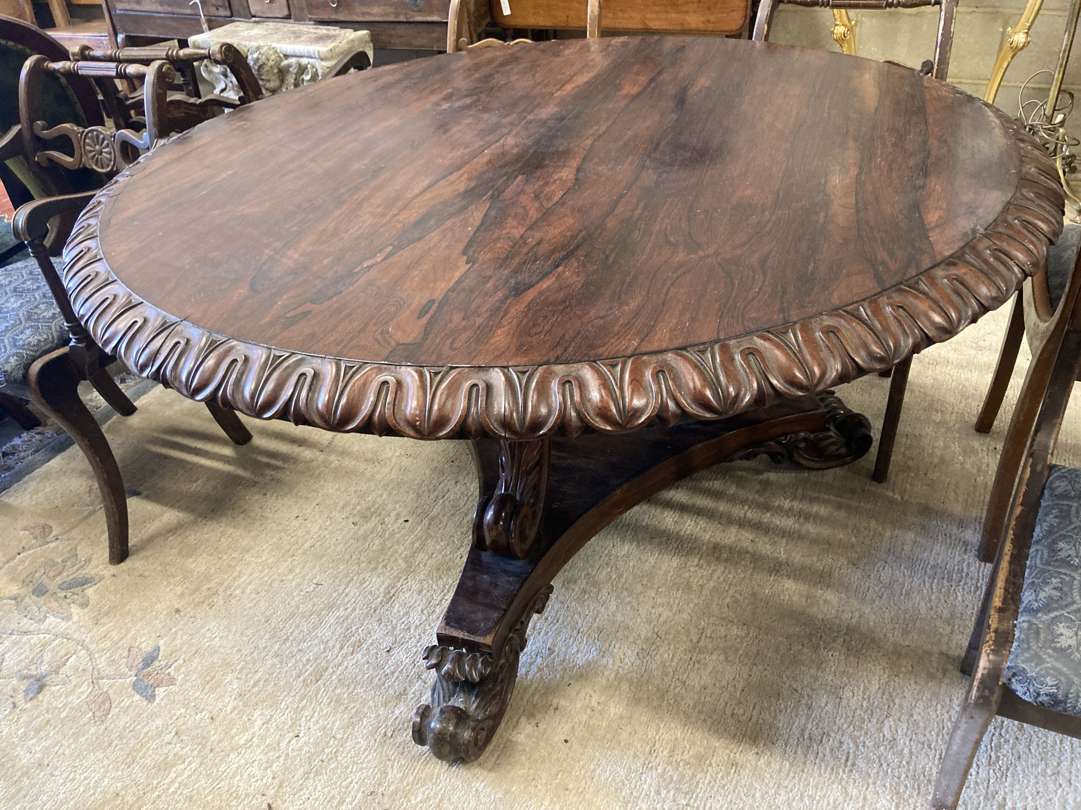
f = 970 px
> Roughly how long would you say the mahogany chair frame at (48, 245) is?
1: 0.45 m
2: 0.82 m
2
> Estimate depth: the mahogany chair frame at (48, 245).
1: 0.38 m
2: 1.54 m
3: 0.61 m
4: 0.97 m
2
> Measured side to side, is the sabre chair leg at (87, 434) larger than 0.021 m?
1: Yes
2: No
1
> Estimate the mahogany chair frame at (48, 245)'s real width, not how big it looks in the image.
1: 0.45 m
2: 0.19 m
3: 0.29 m
4: 0.13 m
1
